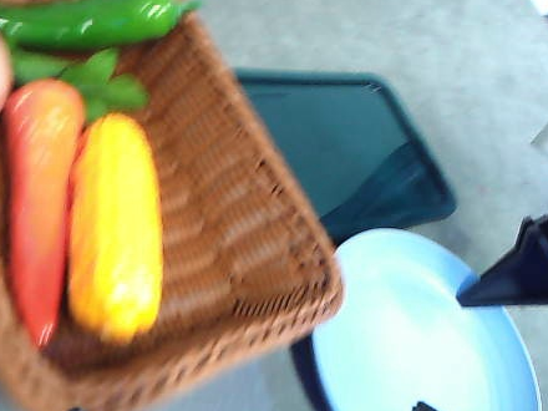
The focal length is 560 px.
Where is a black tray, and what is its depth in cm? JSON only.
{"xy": [341, 141], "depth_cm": 50.5}
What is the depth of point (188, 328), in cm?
33.4
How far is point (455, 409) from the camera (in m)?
0.42
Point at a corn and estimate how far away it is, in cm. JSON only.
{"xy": [115, 228], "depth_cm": 27.9}
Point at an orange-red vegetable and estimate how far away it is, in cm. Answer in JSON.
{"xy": [40, 189], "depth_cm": 28.9}
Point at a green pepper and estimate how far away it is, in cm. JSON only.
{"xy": [79, 16], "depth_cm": 35.1}
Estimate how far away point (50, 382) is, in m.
0.22
